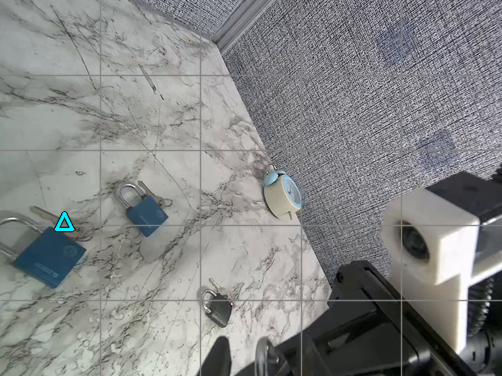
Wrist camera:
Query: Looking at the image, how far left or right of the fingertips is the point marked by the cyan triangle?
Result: left 18.2 centimeters
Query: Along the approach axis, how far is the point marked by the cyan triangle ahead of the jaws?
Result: 14.1 centimeters
